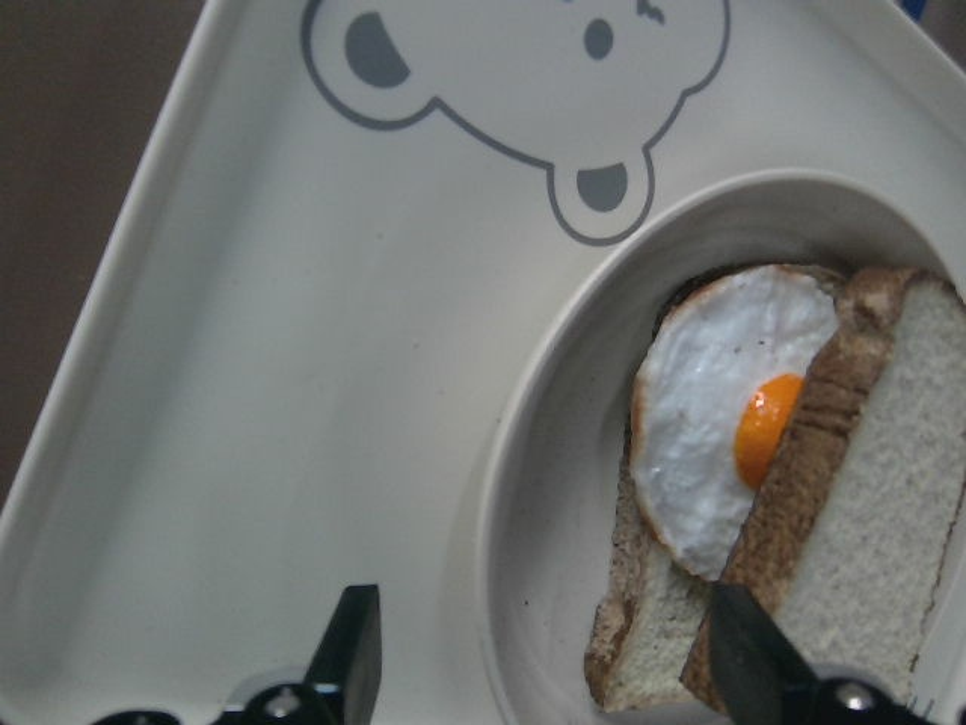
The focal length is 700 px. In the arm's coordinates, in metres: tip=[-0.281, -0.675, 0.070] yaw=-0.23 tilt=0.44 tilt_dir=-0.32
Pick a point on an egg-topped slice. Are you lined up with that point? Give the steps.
Egg-topped slice: pixel (699, 429)
Where the gripper would land: (431, 516)
Offset right in the picture ≈ 0.075 m
Offset up in the picture ≈ 0.028 m
Picture right, in the arm's axes = (cos(yaw), sin(yaw)) = (cos(-0.23), sin(-0.23)) = (0.974, -0.228)
Picture up, in the arm's axes = (-sin(yaw), cos(yaw)) = (0.228, 0.974)
Move = offset right * picture right + offset up * picture up = 0.075 * (0.974, -0.228) + 0.028 * (0.228, 0.974) = (0.079, 0.010) m
Goal = tip + move = (-0.281, -0.675) + (0.079, 0.010) = (-0.202, -0.665) m
Length of the move = sqrt(0.079^2 + 0.010^2) = 0.080 m
Lined up (within 0.02 m)? 0.080 >= 0.02, so no
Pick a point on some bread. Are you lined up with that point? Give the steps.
Bread: pixel (839, 550)
Where the gripper would land: (431, 516)
Offset right in the picture ≈ 0.110 m
Offset up in the picture ≈ -0.009 m
Picture right, in the arm's axes = (cos(yaw), sin(yaw)) = (cos(-0.23), sin(-0.23)) = (0.974, -0.228)
Picture up, in the arm's axes = (-sin(yaw), cos(yaw)) = (0.228, 0.974)
Move = offset right * picture right + offset up * picture up = 0.110 * (0.974, -0.228) + (-0.009) * (0.228, 0.974) = (0.105, -0.034) m
Goal = tip + move = (-0.281, -0.675) + (0.105, -0.034) = (-0.176, -0.709) m
Length of the move = sqrt(0.105^2 + (-0.034)^2) = 0.110 m
Lined up (within 0.02 m)? 0.110 >= 0.02, so no
